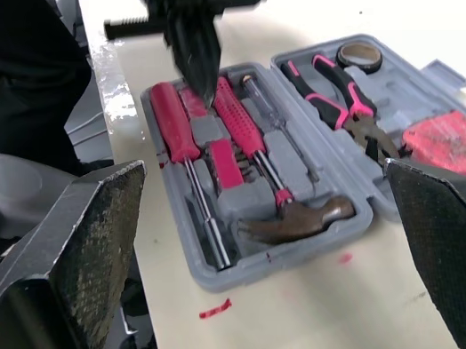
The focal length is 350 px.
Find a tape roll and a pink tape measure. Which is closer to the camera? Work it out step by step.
Tape roll: at (359, 55), depth ≈ 34.3 cm
Pink tape measure: at (450, 137), depth ≈ 25.7 cm
Comparison: 25.7 < 34.3
Closer to the camera: pink tape measure
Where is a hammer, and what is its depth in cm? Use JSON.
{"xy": [298, 219], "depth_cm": 22.1}
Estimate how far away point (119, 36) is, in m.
0.252
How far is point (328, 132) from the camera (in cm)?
26.9
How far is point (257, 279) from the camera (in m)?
0.209
